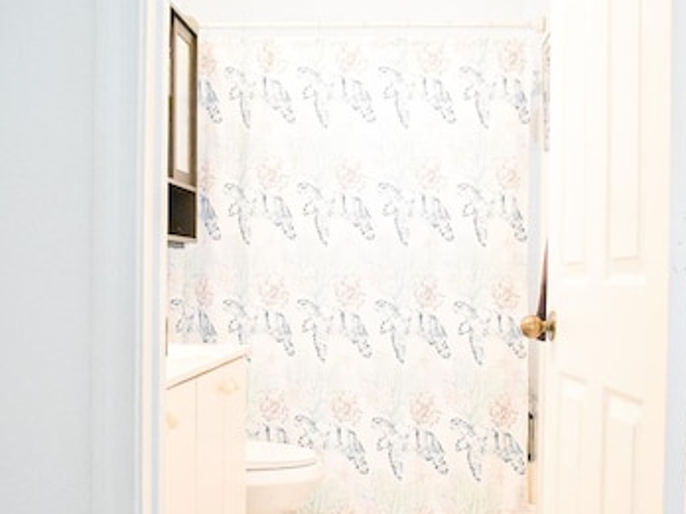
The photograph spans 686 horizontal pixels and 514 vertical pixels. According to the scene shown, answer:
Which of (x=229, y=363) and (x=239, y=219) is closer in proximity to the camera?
(x=229, y=363)

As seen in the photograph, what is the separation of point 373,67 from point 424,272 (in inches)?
30.2

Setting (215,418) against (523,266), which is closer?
(215,418)

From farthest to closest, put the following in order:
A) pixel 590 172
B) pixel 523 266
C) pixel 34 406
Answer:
pixel 523 266, pixel 590 172, pixel 34 406

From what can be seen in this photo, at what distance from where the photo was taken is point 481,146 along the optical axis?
315 centimetres

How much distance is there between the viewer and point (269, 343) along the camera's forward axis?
3146 millimetres

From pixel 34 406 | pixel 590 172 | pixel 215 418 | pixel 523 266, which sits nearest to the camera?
pixel 34 406

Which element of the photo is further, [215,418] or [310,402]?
[310,402]

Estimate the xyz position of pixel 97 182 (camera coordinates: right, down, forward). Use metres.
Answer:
(-0.30, -0.09, 1.05)

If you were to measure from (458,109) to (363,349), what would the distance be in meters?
0.94

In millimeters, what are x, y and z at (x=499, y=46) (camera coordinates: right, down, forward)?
(565, -755, 3170)

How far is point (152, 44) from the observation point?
3.54 ft

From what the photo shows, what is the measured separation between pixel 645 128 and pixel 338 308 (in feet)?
6.22

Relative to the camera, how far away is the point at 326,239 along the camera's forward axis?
10.3 feet

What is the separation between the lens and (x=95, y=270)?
1048mm

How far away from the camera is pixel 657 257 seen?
1.28 meters

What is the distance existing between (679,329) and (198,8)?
2765 millimetres

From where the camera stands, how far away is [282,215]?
3156mm

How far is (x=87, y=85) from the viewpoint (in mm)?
1072

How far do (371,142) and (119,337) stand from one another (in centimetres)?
223

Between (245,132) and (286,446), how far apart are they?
1.14 m

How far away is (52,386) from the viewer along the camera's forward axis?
3.46ft

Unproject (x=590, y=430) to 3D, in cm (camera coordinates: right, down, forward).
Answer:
(46, 32, 158)
